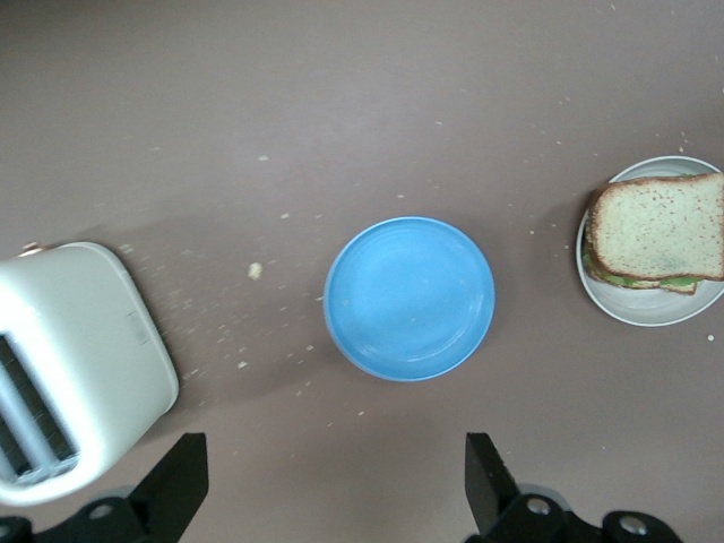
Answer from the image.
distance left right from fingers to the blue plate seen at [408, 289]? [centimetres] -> right 6.2
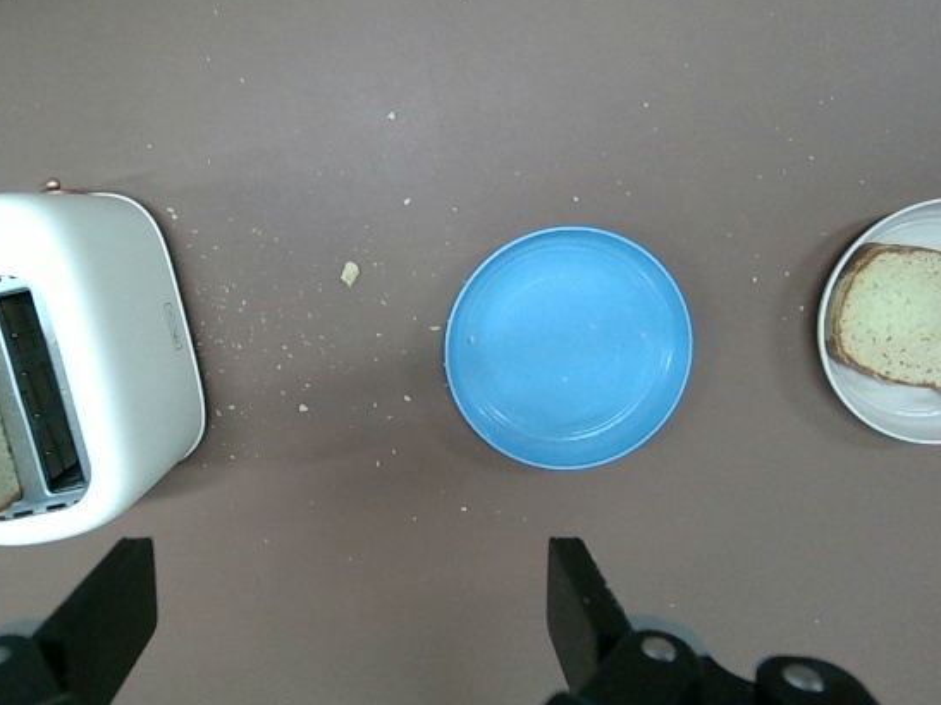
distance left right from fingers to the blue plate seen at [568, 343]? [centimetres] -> right 15.2
